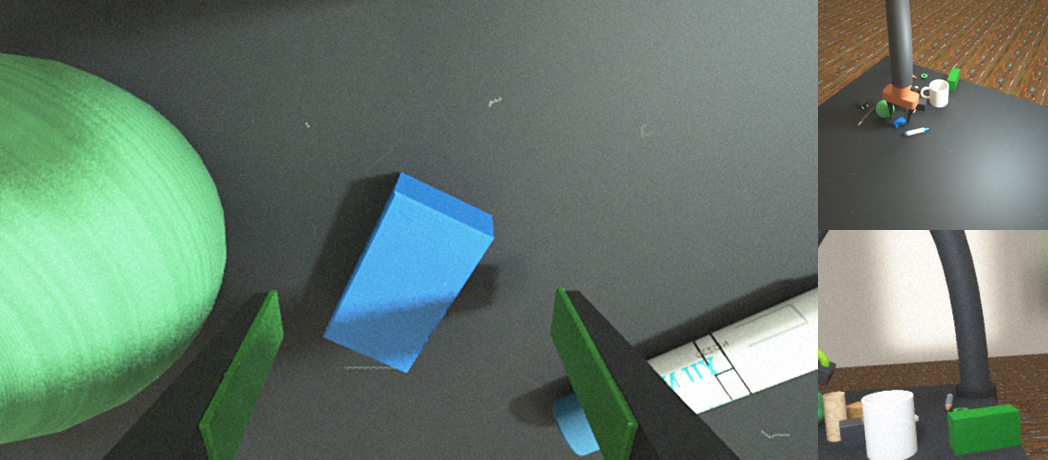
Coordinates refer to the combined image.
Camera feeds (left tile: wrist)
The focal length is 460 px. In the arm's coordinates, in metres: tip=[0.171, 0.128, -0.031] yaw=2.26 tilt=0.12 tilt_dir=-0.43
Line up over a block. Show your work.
Block: at (409, 272)
Where the gripper would land: (419, 294)
Gap right in the picture ≈ -0.003 m
Gap up in the picture ≈ 0.006 m
Picture right, in the arm's axes = (cos(yaw), sin(yaw)) = (cos(2.26), sin(2.26)) = (-0.636, 0.772)
Picture up, in the arm's axes = (-sin(yaw), cos(yaw)) = (-0.772, -0.636)
Move = gap right · picture right + gap up · picture up = -0.003 · (-0.636, 0.772) + 0.006 · (-0.772, -0.636) = (-0.003, -0.006) m
New position = tip + move = (0.171, 0.128) + (-0.003, -0.006) = (0.168, 0.122) m
Length of the move = √((-0.003)² + (-0.006)²) = 0.007 m
Lined up to begin with (within 0.02 m)? 0.007 < 0.02, so yes
